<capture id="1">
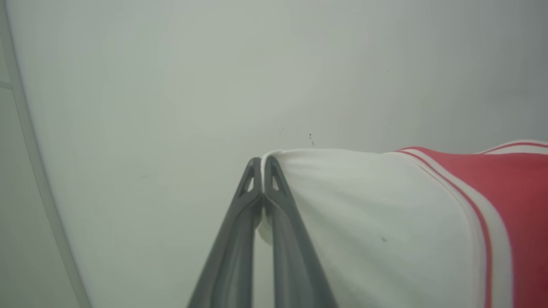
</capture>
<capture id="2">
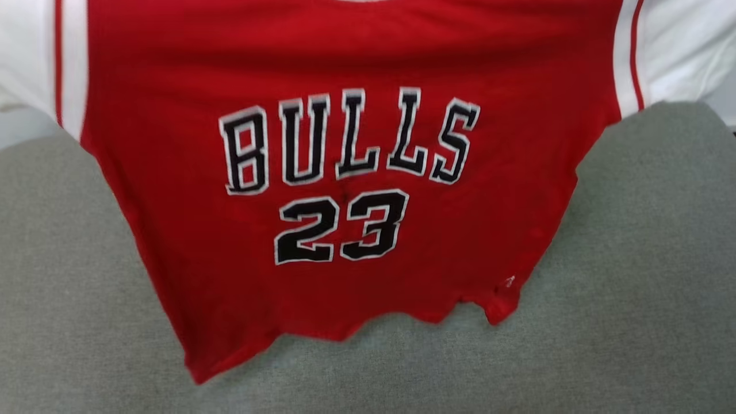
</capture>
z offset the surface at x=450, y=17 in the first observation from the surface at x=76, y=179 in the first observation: 10.9cm
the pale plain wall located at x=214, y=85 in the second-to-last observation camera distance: 58.2cm
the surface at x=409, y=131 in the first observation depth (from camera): 63.9cm
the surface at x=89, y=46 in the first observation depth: 53.4cm
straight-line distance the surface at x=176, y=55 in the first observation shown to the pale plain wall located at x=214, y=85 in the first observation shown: 12.5cm
